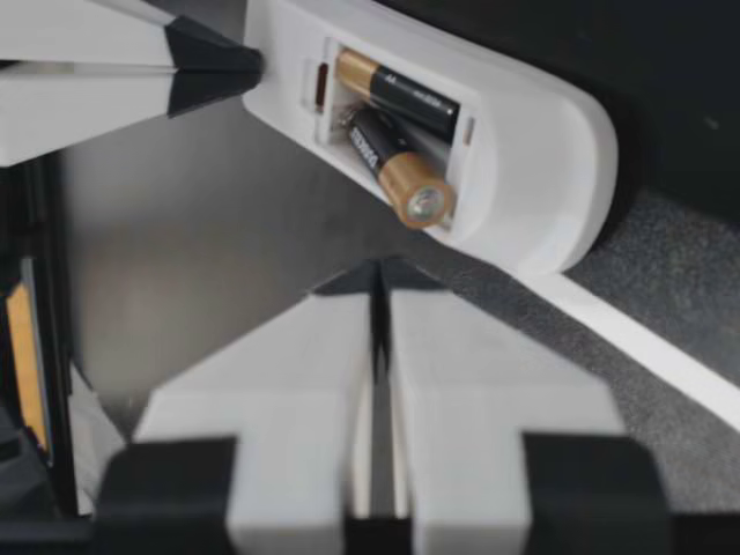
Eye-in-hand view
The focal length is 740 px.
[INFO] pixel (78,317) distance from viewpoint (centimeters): 58.0
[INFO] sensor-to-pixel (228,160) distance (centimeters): 32.1
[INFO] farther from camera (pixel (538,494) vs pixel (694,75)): pixel (694,75)
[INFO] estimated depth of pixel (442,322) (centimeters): 8.8
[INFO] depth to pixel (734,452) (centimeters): 16.4
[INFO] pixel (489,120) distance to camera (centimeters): 16.6
